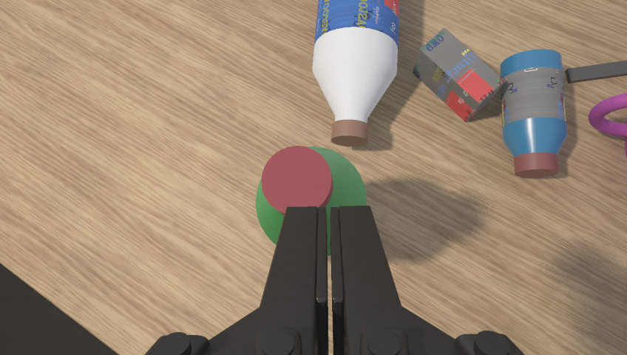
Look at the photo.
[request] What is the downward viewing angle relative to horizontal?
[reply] 77°
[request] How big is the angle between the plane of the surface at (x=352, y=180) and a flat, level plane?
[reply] 64°
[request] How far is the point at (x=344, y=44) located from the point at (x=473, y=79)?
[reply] 0.104 meters
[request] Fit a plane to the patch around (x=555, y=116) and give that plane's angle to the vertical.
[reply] 70°
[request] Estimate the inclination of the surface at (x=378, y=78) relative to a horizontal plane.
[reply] 54°
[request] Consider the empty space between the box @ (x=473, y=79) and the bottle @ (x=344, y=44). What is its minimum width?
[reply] 0.016 meters
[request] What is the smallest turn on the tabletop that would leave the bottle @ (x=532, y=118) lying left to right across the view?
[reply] 87°
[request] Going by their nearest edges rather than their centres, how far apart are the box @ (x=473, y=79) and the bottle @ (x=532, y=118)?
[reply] 0.004 meters
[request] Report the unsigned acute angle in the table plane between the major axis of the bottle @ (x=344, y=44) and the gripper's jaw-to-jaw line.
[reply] 85°
